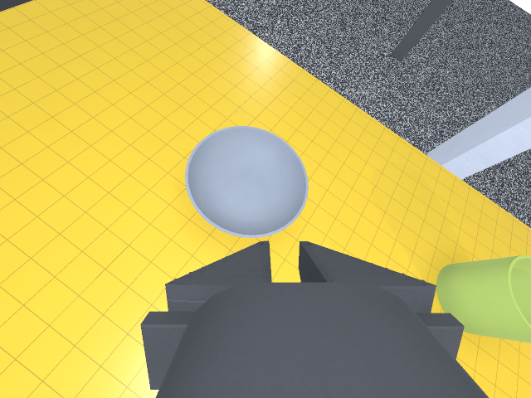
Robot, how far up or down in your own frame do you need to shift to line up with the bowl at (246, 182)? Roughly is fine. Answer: Jog 1 centimetre up.
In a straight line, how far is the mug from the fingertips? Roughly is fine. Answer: It measures 27 centimetres.
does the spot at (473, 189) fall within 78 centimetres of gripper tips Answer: yes
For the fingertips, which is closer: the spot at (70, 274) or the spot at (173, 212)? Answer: The spot at (173, 212), it's closer.
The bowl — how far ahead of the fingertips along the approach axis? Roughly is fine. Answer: 18 centimetres ahead.
